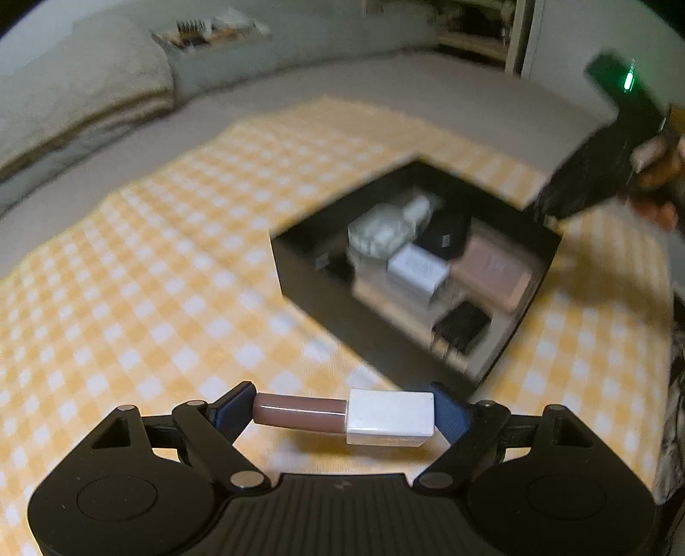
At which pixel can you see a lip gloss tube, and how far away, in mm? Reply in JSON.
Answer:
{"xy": [344, 416], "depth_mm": 132}

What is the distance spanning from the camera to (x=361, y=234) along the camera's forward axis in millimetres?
301

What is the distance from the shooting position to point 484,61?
1031mm

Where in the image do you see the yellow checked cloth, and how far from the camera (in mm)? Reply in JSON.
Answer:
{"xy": [150, 299], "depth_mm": 273}

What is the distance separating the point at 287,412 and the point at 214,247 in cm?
24.3

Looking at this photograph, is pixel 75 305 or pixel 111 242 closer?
pixel 75 305

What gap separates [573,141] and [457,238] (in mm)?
705

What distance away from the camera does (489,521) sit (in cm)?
4.5

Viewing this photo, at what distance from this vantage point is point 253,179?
396 mm

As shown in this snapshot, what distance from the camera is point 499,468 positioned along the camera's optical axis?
0.060 m

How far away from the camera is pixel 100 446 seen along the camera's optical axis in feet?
0.222

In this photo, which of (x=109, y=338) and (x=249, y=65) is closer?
(x=109, y=338)

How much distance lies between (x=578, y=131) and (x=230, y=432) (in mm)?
1095

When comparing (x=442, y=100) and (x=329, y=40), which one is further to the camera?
(x=329, y=40)

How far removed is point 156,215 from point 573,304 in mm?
502

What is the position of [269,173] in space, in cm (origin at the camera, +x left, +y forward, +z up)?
(10.0, 40.4, 19.2)

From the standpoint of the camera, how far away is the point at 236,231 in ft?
1.095

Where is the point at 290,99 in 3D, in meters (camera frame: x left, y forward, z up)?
(0.123, 0.631, 0.506)

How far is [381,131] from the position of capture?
0.505m
